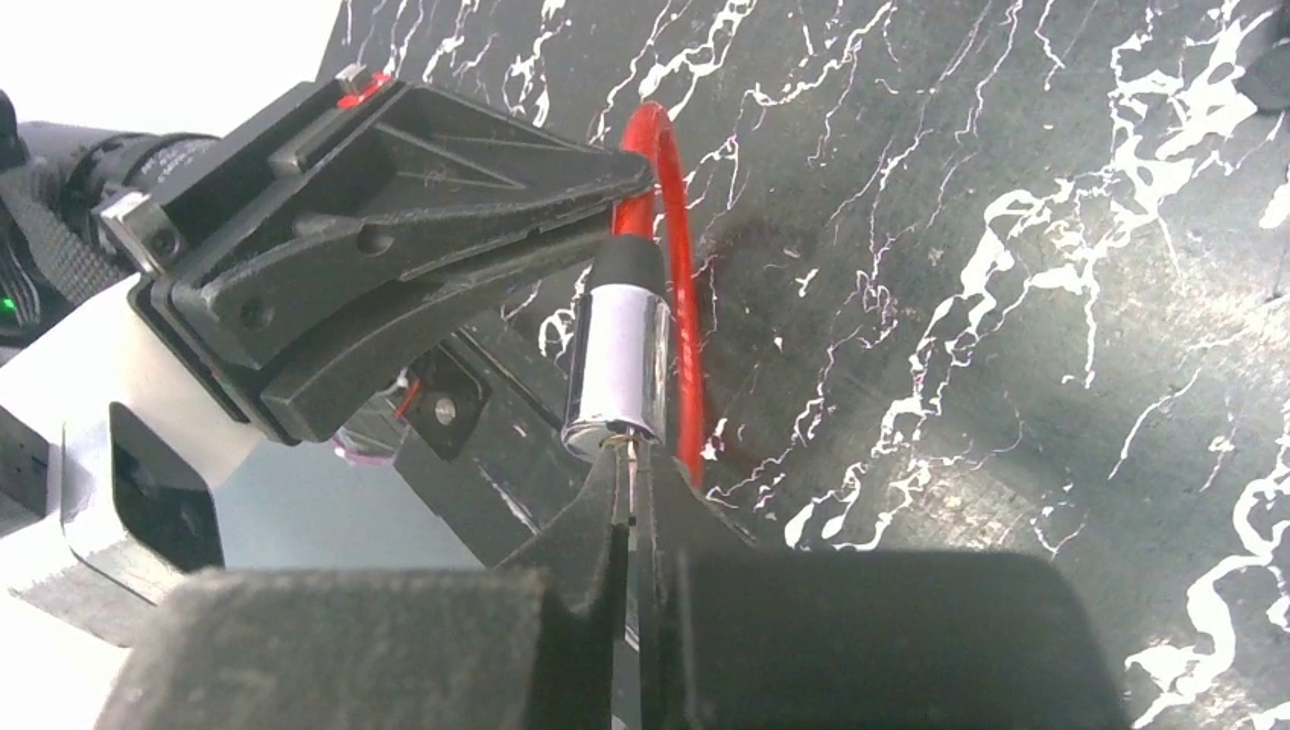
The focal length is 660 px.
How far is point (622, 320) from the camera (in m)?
0.16
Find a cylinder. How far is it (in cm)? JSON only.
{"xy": [624, 315], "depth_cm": 16.1}
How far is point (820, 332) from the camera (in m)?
0.34
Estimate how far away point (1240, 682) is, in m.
0.25
